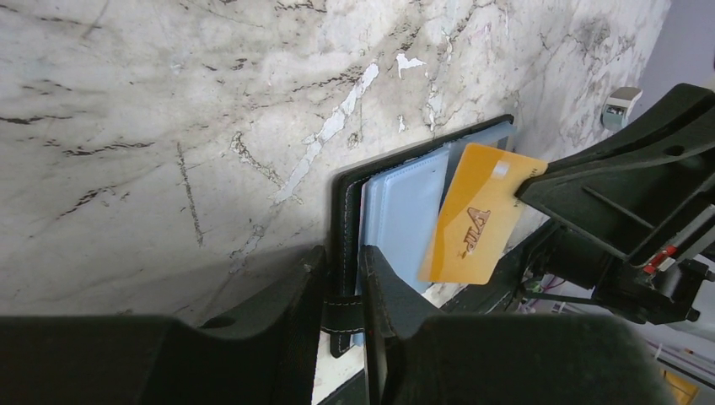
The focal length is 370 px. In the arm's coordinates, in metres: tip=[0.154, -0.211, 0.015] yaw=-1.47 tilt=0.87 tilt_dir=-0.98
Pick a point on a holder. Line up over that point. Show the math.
Holder: pixel (396, 215)
Where the gripper would land: (341, 251)
Gap right in the image ≈ 0.032 m
Gap up in the image ≈ 0.005 m
Image right, in the arm's axes = (cos(yaw), sin(yaw)) = (cos(-1.47), sin(-1.47)) = (0.101, -0.995)
Image up, in the arm's axes = (-sin(yaw), cos(yaw)) = (0.995, 0.101)
Move = gap right × image right + gap up × image up = 0.032 × (0.101, -0.995) + 0.005 × (0.995, 0.101) = (0.008, -0.031) m
Target = tip + move = (0.154, -0.211) + (0.008, -0.031) = (0.162, -0.242) m
Distance to move = √(0.008² + (-0.031)²) = 0.032 m
Lined up already (within 0.02 m)? 0.032 ≥ 0.02, so no
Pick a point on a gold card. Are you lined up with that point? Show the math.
Gold card: pixel (479, 218)
Where the gripper would land: (341, 251)
Gap right in the image ≈ 0.094 m
Gap up in the image ≈ -0.019 m, after correcting for the viewing angle (in raw pixels, the point is above the landing spot)
Image right, in the arm's axes = (cos(yaw), sin(yaw)) = (cos(-1.47), sin(-1.47)) = (0.101, -0.995)
Image up, in the arm's axes = (-sin(yaw), cos(yaw)) = (0.995, 0.101)
Move = gap right × image right + gap up × image up = 0.094 × (0.101, -0.995) + (-0.019) × (0.995, 0.101) = (-0.009, -0.095) m
Target = tip + move = (0.154, -0.211) + (-0.009, -0.095) = (0.145, -0.306) m
Distance to move = √((-0.009)² + (-0.095)²) = 0.095 m
Lined up (within 0.02 m)? 0.095 ≥ 0.02, so no
